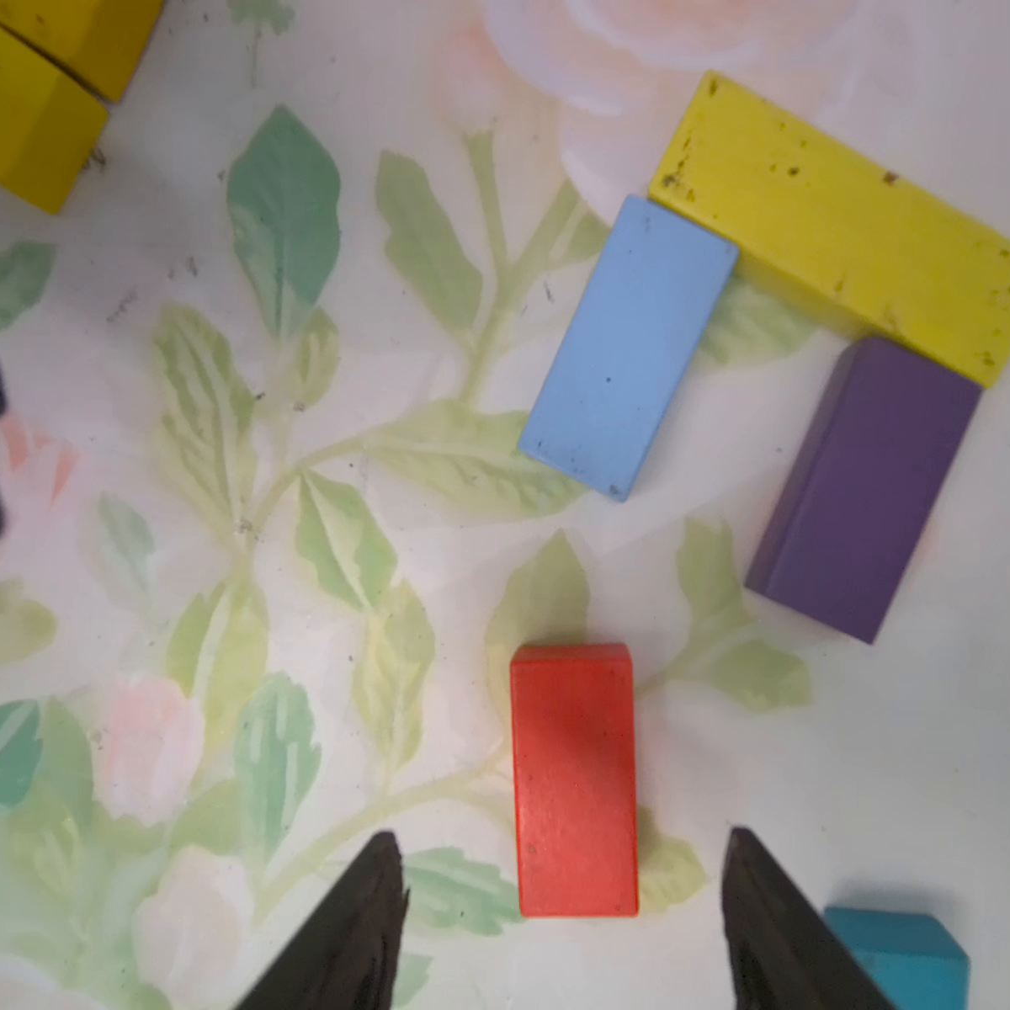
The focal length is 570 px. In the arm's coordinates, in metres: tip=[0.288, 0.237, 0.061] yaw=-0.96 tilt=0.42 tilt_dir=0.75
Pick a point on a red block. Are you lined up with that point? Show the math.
Red block: at (577, 778)
Spot straight below the gripper: (574, 749)
Offset right in the picture ≈ 0.000 m
Offset up in the picture ≈ -0.006 m
Picture right, in the arm's axes = (cos(yaw), sin(yaw)) = (cos(-0.96), sin(-0.96)) = (0.574, -0.819)
Picture up, in the arm's axes = (-sin(yaw), cos(yaw)) = (0.819, 0.574)
Move = offset right · picture right + offset up · picture up = 0.000 · (0.574, -0.819) + (-0.006) · (0.819, 0.574) = (-0.005, -0.003) m
Target = tip + move = (0.288, 0.237) + (-0.005, -0.003) = (0.283, 0.234) m
Length of the move = √((-0.005)² + (-0.003)²) = 0.006 m
Lined up (within 0.02 m)? 0.006 < 0.02, so yes
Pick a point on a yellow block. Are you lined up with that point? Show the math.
Yellow block: at (852, 226)
Spot straight below the gripper: (574, 749)
Offset right in the picture ≈ 0.060 m
Offset up in the picture ≈ 0.112 m
Picture right, in the arm's axes = (cos(yaw), sin(yaw)) = (cos(-0.96), sin(-0.96)) = (0.574, -0.819)
Picture up, in the arm's axes = (-sin(yaw), cos(yaw)) = (0.819, 0.574)
Move = offset right · picture right + offset up · picture up = 0.060 · (0.574, -0.819) + 0.112 · (0.819, 0.574) = (0.126, 0.015) m
Target = tip + move = (0.288, 0.237) + (0.126, 0.015) = (0.414, 0.252) m
Length of the move = √(0.126² + 0.015²) = 0.127 m
Lined up (within 0.02 m)? 0.127 ≥ 0.02, so no
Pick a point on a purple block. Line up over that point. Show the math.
Purple block: at (865, 491)
Spot straight below the gripper: (574, 749)
Offset right in the picture ≈ 0.065 m
Offset up in the picture ≈ 0.057 m
Picture right, in the arm's axes = (cos(yaw), sin(yaw)) = (cos(-0.96), sin(-0.96)) = (0.574, -0.819)
Picture up, in the arm's axes = (-sin(yaw), cos(yaw)) = (0.819, 0.574)
Move = offset right · picture right + offset up · picture up = 0.065 · (0.574, -0.819) + 0.057 · (0.819, 0.574) = (0.084, -0.021) m
Target = tip + move = (0.288, 0.237) + (0.084, -0.021) = (0.372, 0.216) m
Length of the move = √(0.084² + (-0.021)²) = 0.087 m
Lined up already (within 0.02 m)? 0.087 ≥ 0.02, so no
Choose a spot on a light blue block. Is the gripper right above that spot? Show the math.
Light blue block: at (627, 348)
Spot straight below the gripper: (574, 749)
Offset right in the picture ≈ 0.011 m
Offset up in the picture ≈ 0.087 m
Picture right, in the arm's axes = (cos(yaw), sin(yaw)) = (cos(-0.96), sin(-0.96)) = (0.574, -0.819)
Picture up, in the arm's axes = (-sin(yaw), cos(yaw)) = (0.819, 0.574)
Move = offset right · picture right + offset up · picture up = 0.011 · (0.574, -0.819) + 0.087 · (0.819, 0.574) = (0.078, 0.041) m
Target = tip + move = (0.288, 0.237) + (0.078, 0.041) = (0.366, 0.278) m
Length of the move = √(0.078² + 0.041²) = 0.088 m
Lined up (within 0.02 m)? 0.088 ≥ 0.02, so no
